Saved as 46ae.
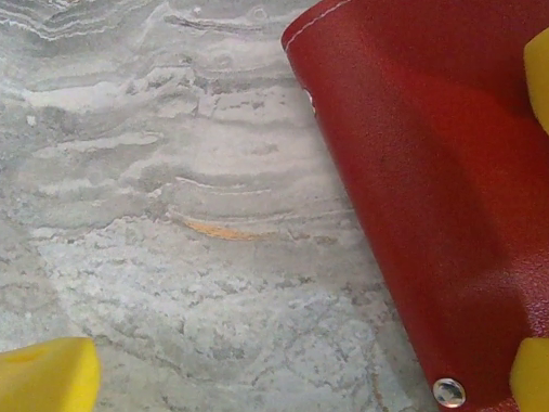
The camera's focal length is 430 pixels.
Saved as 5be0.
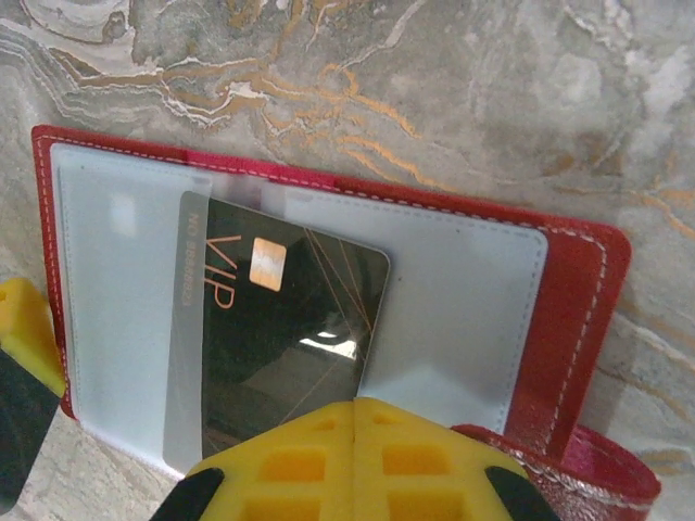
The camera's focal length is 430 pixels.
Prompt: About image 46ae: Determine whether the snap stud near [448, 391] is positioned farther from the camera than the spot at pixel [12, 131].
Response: no

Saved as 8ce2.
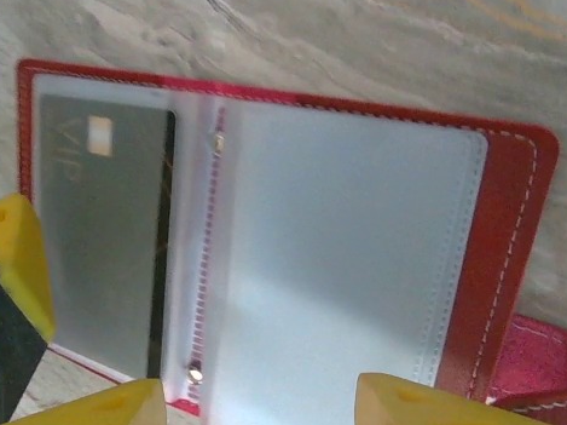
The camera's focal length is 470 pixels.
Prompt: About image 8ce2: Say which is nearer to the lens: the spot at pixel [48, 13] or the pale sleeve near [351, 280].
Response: pale sleeve near [351, 280]

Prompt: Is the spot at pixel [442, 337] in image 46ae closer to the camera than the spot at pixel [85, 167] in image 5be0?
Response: yes

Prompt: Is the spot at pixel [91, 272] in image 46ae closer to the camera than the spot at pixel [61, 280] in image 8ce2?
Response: yes

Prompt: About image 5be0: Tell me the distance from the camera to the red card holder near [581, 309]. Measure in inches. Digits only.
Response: 3

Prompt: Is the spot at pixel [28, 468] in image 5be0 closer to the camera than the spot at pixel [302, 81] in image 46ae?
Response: no

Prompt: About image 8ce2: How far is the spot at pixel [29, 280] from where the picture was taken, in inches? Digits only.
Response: 5

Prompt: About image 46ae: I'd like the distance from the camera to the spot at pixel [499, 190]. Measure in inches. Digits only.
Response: 3

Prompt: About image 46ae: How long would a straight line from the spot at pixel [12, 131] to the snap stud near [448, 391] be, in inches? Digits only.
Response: 5

